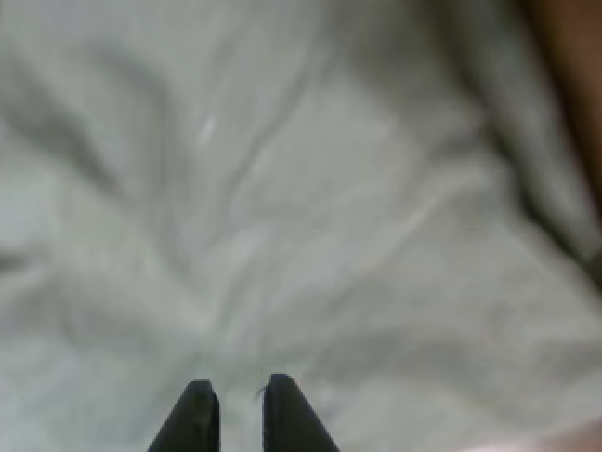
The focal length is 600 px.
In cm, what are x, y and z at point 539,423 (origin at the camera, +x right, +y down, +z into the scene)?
(6.9, 5.7, 18.5)

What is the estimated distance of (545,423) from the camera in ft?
0.607

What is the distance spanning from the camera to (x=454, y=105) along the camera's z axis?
0.496 ft

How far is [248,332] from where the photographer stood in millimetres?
196

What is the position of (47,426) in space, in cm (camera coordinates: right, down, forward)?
(-10.5, 8.3, 24.1)

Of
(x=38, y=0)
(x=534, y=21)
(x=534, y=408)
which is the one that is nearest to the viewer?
(x=534, y=21)

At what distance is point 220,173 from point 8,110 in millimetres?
72

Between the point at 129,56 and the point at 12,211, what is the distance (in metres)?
0.074

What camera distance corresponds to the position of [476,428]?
191mm

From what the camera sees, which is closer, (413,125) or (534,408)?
(413,125)

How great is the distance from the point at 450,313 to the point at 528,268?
0.025 meters

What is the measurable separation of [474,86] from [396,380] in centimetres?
9.2

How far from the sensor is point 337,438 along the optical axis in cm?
20.6

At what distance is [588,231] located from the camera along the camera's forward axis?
158mm

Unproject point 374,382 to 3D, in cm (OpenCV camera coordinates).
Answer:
(2.2, 4.8, 19.3)

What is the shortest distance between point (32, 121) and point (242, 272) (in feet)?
0.266

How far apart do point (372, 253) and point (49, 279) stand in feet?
0.376

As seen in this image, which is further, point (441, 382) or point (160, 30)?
point (441, 382)

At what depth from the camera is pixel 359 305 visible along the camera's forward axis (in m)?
0.182

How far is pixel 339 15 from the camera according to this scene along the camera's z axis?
147 mm

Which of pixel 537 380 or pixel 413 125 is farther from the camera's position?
pixel 537 380

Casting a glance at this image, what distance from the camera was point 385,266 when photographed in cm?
17.5

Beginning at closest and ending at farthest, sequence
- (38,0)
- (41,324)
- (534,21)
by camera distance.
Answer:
(534,21) < (38,0) < (41,324)
